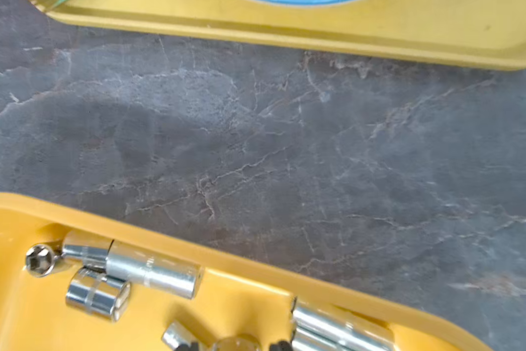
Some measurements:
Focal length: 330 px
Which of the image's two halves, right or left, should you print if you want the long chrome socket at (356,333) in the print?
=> right
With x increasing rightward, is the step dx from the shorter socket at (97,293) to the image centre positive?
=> yes
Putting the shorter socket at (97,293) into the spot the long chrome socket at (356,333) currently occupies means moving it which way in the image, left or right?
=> right
